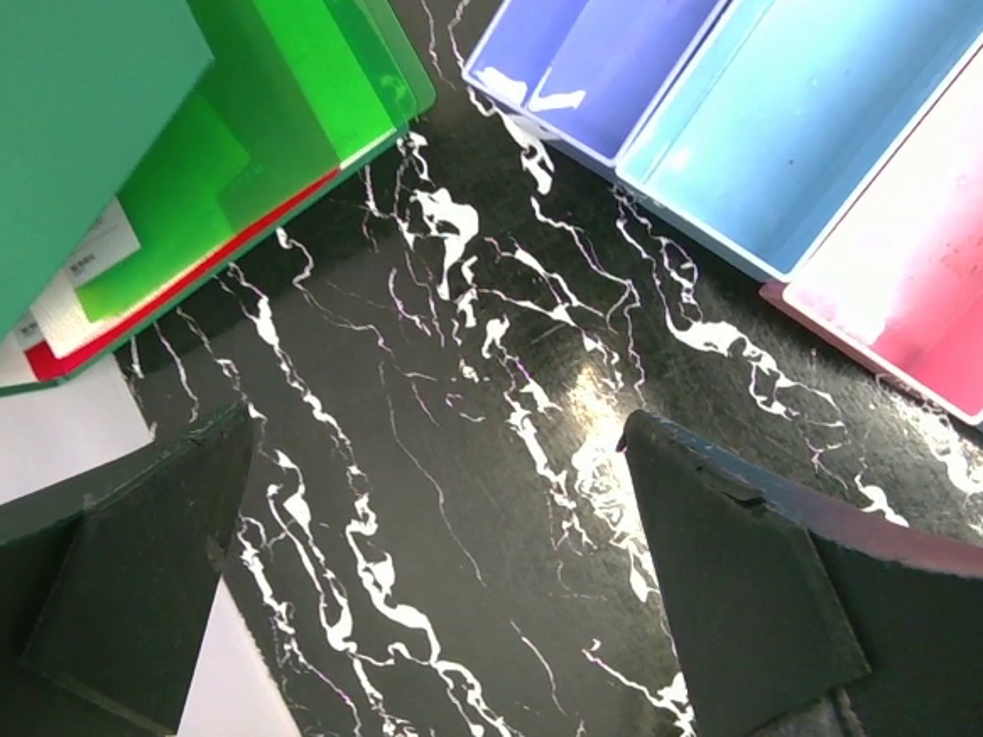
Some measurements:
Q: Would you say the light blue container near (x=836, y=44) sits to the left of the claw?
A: no
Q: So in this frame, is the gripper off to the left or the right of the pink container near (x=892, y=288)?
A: left
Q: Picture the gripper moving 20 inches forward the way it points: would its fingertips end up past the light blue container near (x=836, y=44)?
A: yes
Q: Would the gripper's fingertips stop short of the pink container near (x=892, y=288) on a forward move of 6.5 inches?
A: no
